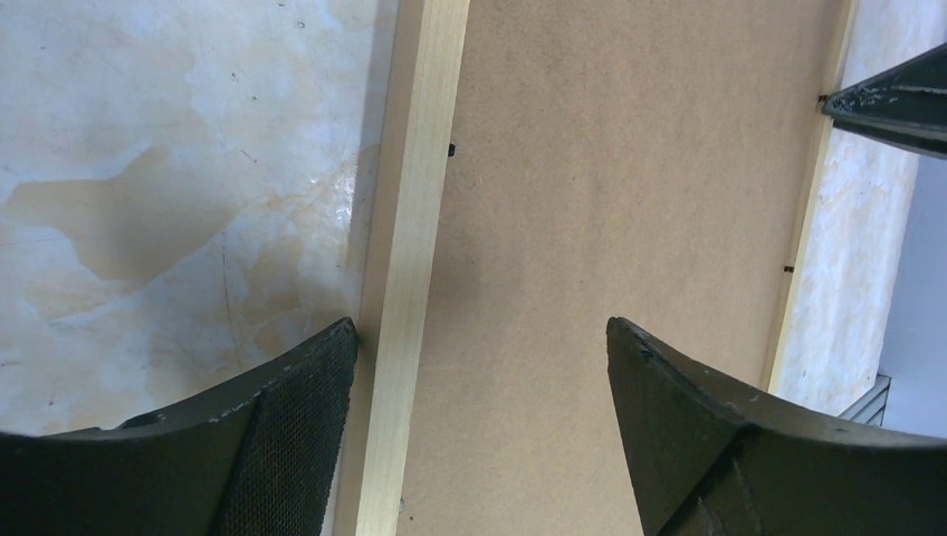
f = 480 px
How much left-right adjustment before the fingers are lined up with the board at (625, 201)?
right by 0.065 m
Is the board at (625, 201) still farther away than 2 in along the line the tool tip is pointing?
yes
